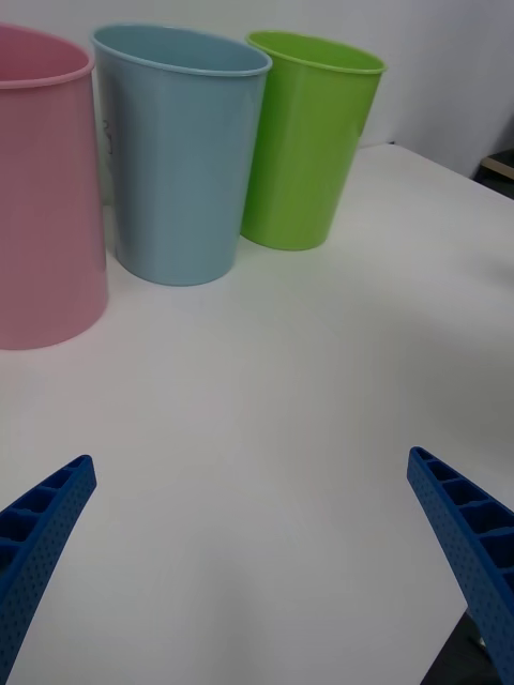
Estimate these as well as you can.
the surface at (x=293, y=379) depth estimate:
40.9 centimeters
camera-to-surface at (x=125, y=617) distance:
25.1 centimeters
the surface at (x=107, y=426) z-depth:
34.3 centimeters
the surface at (x=336, y=58) → the surface at (x=125, y=617) length:
62.4 centimeters
